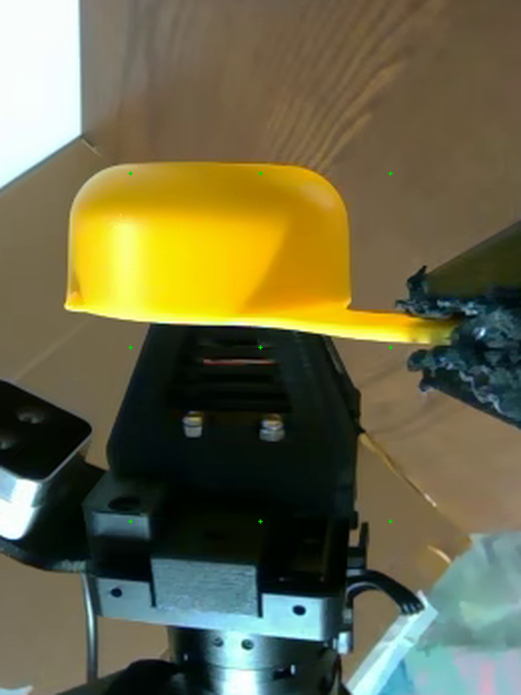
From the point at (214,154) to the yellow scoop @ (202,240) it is 642 millimeters.
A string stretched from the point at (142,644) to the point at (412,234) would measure 547 millimeters.
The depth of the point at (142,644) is 745 millimeters.
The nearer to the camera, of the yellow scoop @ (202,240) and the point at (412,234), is the yellow scoop @ (202,240).
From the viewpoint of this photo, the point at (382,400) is 817 millimeters away.
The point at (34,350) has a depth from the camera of 840 millimeters.
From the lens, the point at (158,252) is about 112 millimeters away.
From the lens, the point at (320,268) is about 114 millimeters away.
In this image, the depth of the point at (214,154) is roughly 721 millimeters.
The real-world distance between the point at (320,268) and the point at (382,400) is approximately 721 millimeters.
